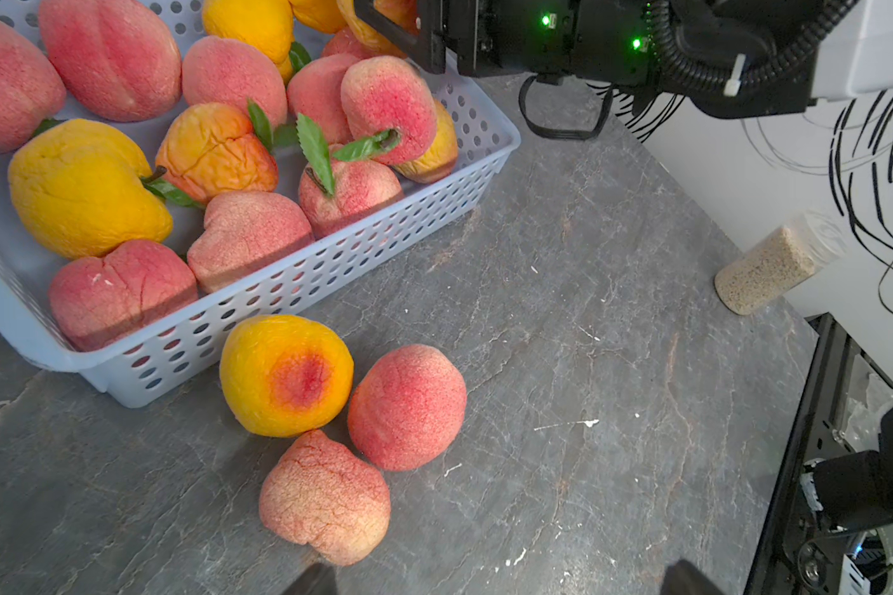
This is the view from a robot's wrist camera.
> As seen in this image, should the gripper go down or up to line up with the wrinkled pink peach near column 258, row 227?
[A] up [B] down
A
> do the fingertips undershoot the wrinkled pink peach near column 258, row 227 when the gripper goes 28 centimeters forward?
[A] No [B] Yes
A
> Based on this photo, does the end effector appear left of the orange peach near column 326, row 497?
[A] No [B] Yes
A
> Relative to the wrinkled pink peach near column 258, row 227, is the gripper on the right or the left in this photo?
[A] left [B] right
B
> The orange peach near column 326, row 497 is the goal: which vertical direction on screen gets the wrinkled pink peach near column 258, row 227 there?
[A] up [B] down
B
